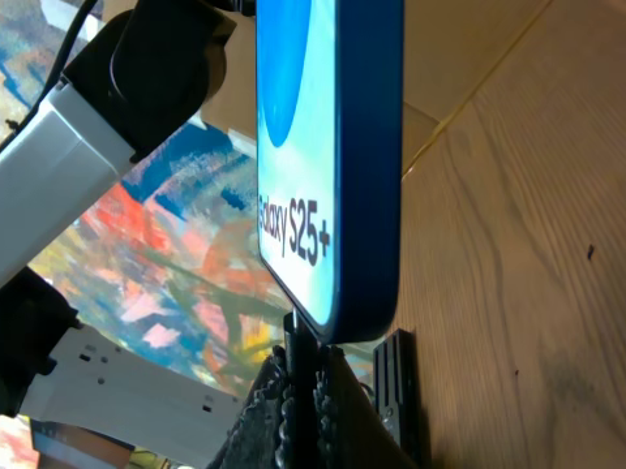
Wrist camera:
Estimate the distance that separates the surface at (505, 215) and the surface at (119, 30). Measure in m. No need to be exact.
0.43 metres

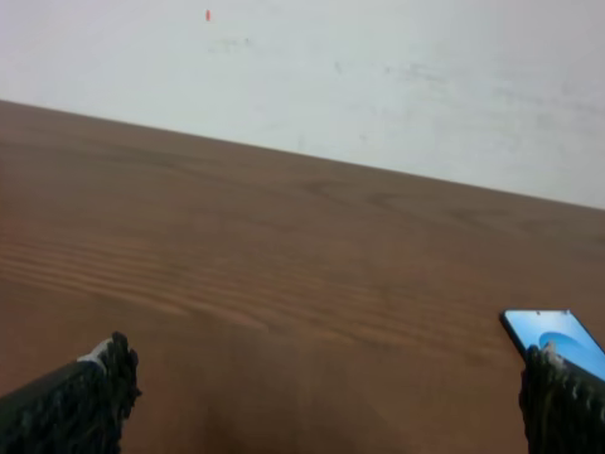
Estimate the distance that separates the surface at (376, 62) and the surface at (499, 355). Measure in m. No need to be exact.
0.40 metres

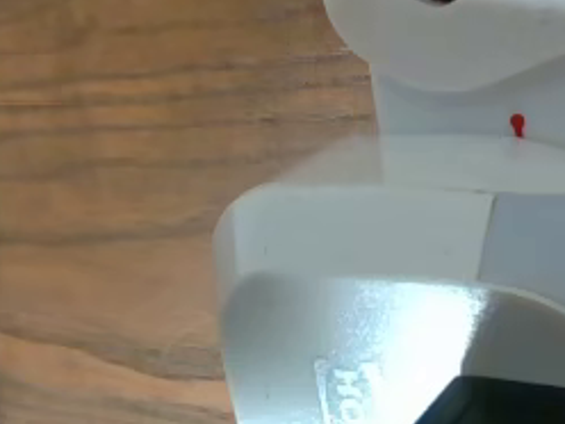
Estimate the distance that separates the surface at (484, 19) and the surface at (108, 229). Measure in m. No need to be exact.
0.12 metres

